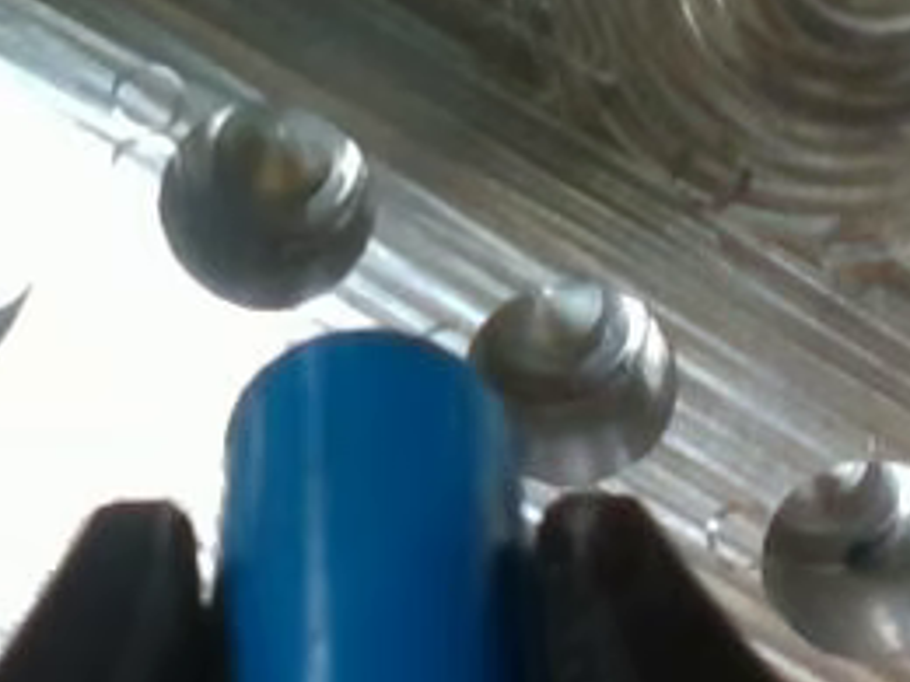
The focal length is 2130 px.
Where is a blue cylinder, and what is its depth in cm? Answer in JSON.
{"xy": [376, 589], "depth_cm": 9.5}
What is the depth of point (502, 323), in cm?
18.5
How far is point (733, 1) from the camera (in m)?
0.178
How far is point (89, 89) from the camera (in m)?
0.183
